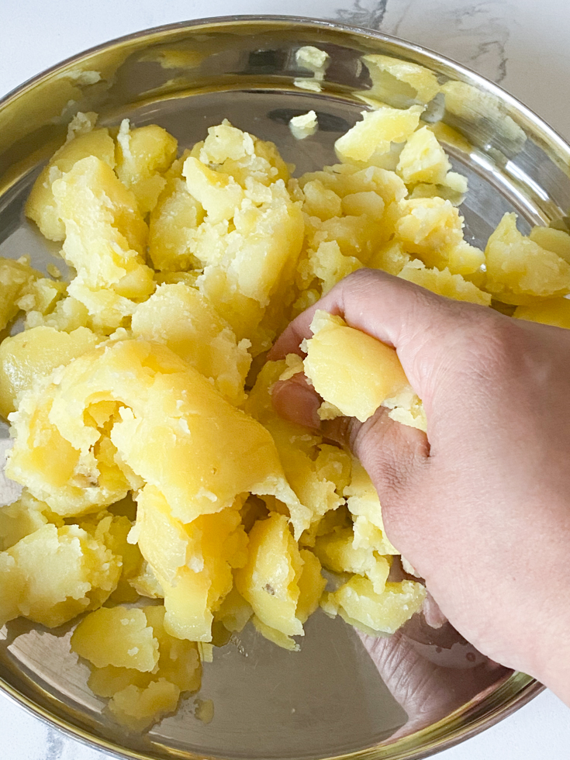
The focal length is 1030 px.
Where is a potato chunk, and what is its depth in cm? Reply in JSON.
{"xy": [141, 437], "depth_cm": 38.4}
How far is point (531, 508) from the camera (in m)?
0.337
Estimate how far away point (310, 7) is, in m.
0.557
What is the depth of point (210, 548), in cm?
40.0
